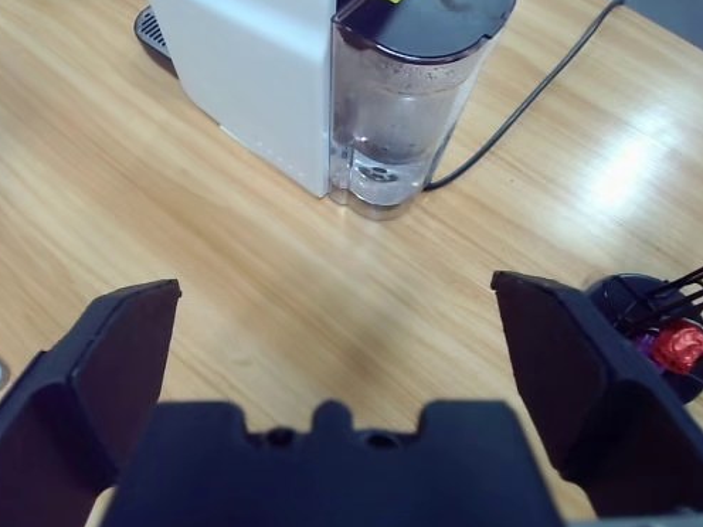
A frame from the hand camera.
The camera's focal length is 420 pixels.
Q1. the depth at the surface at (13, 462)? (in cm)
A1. 6

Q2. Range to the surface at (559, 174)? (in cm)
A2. 42

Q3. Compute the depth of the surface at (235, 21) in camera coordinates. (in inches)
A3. 11

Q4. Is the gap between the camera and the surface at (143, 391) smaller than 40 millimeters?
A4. No.

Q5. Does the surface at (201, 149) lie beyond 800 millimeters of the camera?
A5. No.

